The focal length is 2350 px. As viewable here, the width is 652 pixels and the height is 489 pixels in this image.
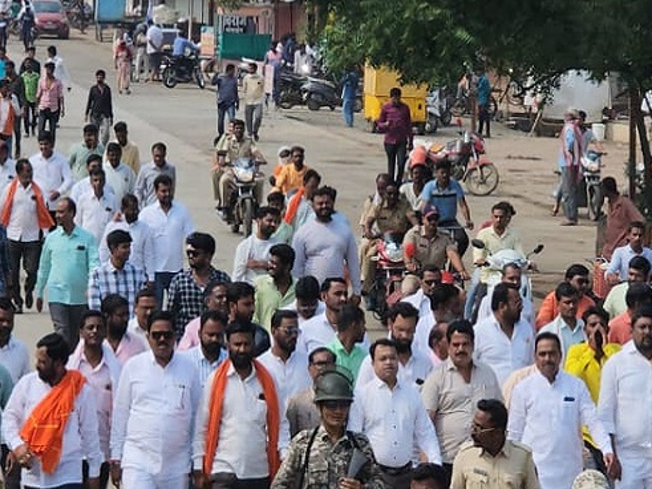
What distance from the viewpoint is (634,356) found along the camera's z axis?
13.5m

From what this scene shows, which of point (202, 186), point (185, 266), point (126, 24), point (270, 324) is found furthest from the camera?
point (126, 24)

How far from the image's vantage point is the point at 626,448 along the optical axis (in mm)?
13600

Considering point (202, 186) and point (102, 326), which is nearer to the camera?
point (102, 326)

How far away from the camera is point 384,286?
22.1 m

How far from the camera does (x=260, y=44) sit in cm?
5784

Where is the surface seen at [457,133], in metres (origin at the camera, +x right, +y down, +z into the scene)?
(2.65, -2.23, 47.44)

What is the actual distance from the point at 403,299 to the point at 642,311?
7.73ft

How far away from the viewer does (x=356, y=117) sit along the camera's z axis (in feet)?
165

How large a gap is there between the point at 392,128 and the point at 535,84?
6692mm

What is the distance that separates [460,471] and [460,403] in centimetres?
186

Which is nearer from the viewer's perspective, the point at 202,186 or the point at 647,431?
the point at 647,431

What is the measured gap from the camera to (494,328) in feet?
49.0

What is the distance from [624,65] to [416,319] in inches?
504

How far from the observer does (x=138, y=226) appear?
62.9 feet

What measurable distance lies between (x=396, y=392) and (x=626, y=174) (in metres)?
26.0

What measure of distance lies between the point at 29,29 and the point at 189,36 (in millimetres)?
4947

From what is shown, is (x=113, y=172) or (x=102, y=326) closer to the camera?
(x=102, y=326)

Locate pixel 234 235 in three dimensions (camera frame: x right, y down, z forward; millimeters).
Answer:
(-1134, -105, 29199)

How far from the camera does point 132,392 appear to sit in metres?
13.1

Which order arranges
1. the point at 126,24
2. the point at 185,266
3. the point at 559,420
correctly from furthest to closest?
the point at 126,24
the point at 185,266
the point at 559,420

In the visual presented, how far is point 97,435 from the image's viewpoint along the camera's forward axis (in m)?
13.1

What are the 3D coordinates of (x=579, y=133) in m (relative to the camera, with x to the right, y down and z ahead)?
(3.48, -1.52, 32.31)
